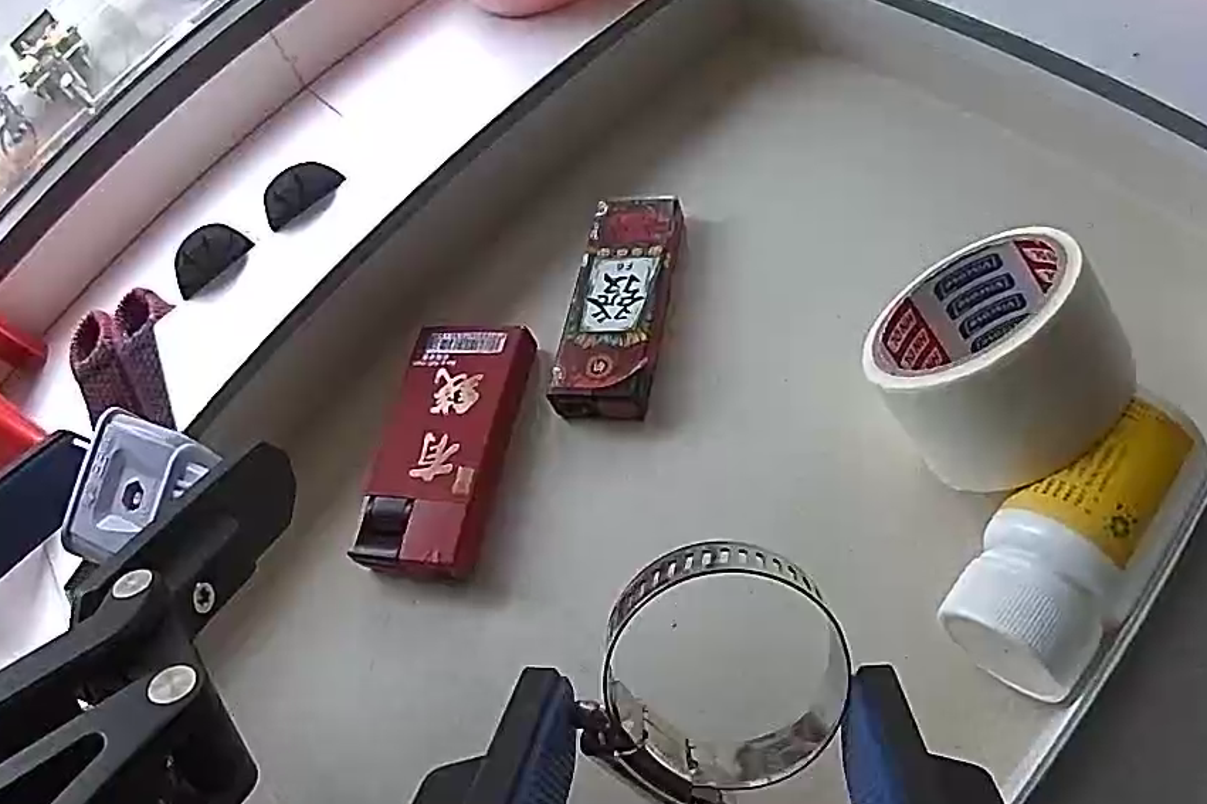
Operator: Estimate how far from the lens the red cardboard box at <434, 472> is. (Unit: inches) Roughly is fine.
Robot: 8
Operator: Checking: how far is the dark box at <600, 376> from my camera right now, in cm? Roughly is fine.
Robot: 21
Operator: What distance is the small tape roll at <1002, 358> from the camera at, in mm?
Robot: 149
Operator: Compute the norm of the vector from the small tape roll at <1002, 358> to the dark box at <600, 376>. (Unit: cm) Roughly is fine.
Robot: 10
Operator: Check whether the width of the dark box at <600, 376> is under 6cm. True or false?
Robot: true
